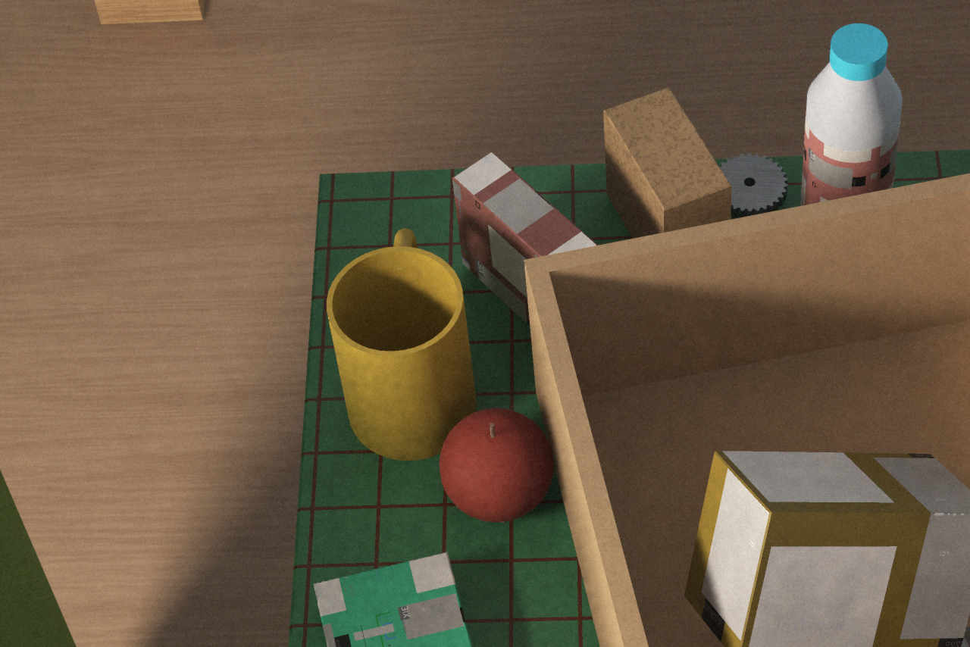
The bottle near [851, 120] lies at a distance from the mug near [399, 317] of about 0.9 feet.
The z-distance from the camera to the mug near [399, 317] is 4.3 feet.
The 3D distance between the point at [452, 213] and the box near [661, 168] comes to 0.5 feet.
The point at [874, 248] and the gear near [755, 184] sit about 0.5 feet from each other.
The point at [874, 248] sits 4.1 feet from the camera.
